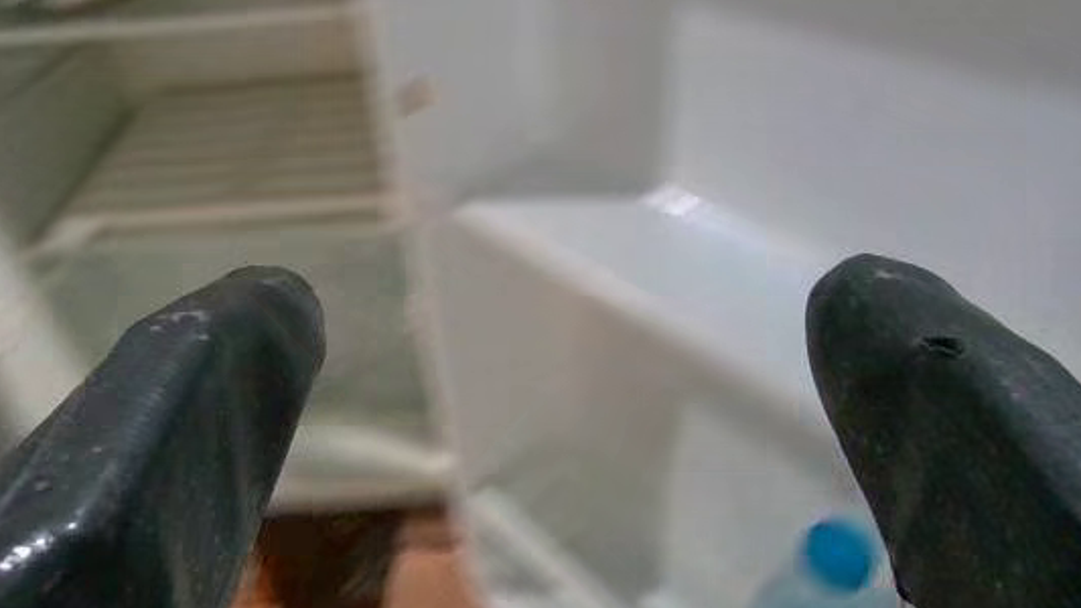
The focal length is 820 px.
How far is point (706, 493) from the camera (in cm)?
47.5
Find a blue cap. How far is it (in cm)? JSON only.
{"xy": [838, 548], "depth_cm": 36.0}
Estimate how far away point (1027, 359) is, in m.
0.07
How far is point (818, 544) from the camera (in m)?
0.37
